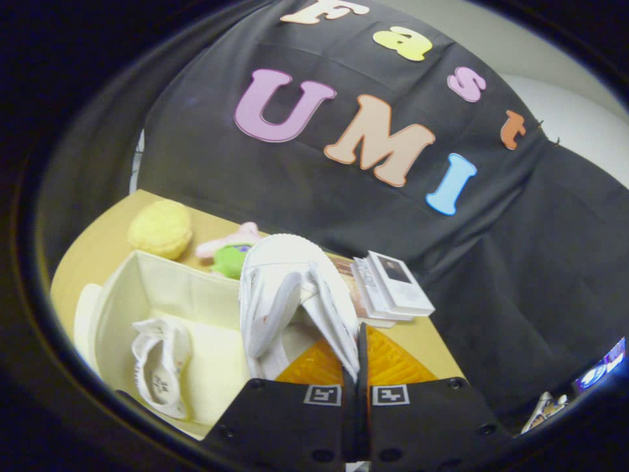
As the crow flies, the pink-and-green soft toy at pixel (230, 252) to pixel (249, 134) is 19.2 inches.
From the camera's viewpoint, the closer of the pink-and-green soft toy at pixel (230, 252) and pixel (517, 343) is the pink-and-green soft toy at pixel (230, 252).
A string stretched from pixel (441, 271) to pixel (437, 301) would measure 9.9 inches.
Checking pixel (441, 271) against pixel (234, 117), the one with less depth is pixel (234, 117).
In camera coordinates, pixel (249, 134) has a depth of 25.6 inches.
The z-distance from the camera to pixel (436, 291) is 41.5 inches.
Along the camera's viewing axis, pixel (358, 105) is 24.4 inches out.
